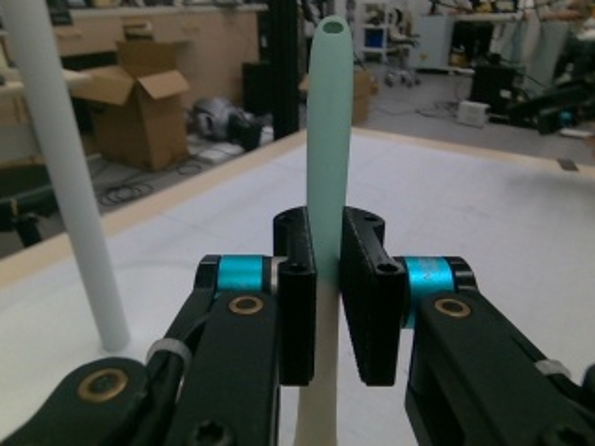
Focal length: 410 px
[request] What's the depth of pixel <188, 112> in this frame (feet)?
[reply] Approx. 8.9ft.
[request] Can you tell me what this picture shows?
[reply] A black robotic gripper with blue-teal accents is holding a pale green and cream handle-like object upright over a white tabletop.
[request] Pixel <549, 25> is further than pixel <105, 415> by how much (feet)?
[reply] Approx. 10.0ft.
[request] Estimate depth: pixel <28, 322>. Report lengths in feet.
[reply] Approx. 1.0ft.
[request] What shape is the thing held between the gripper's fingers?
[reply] It is long and narrow with a rounded end that has a small hole in it.
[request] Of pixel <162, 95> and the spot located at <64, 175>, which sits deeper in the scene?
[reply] Pixel <162, 95>.
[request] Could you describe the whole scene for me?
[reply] A black gripper holds a slim, pale green object upright above a white table with a light wooden-looking edge, and a white pole stands to the left. Behind the table is a cluttered room that looks like a workshop or lab, with an open cardboard box, cables on the floor and various equipment.
